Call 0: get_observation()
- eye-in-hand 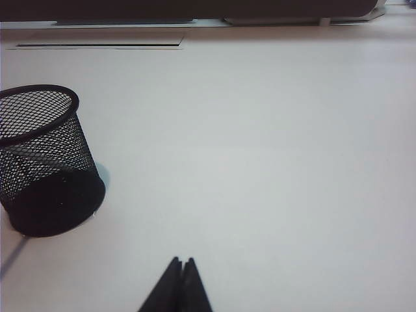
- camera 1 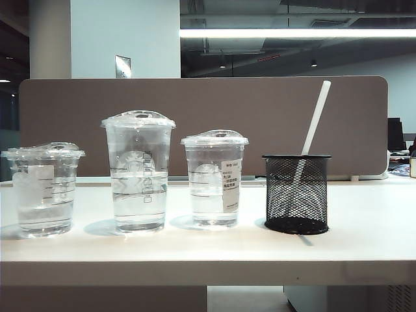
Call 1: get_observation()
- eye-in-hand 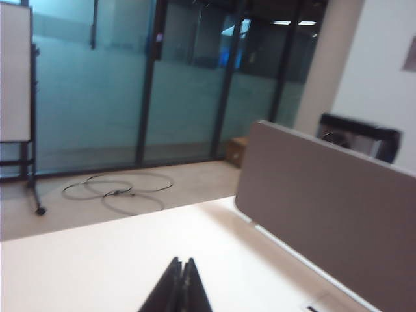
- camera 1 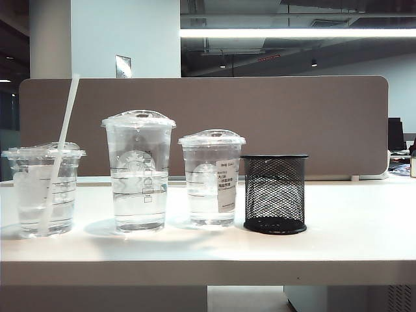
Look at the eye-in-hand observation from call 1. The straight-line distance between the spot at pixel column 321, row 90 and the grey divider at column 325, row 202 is 164.8 cm.
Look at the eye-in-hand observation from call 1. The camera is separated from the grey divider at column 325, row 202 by 77.0 cm.
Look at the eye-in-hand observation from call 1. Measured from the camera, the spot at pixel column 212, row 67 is 332.7 cm away.
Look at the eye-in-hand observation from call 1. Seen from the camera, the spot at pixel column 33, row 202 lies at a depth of 219.7 cm.
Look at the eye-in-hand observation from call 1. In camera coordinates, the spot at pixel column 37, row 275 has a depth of 64.7 cm.
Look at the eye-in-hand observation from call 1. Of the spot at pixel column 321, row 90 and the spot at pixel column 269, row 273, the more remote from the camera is the spot at pixel column 321, row 90.
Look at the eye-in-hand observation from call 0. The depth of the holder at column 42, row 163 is 23.2 cm.
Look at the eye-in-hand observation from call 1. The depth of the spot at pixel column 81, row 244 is 77.5 cm.
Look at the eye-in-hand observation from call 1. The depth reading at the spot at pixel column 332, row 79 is 206.5 cm.
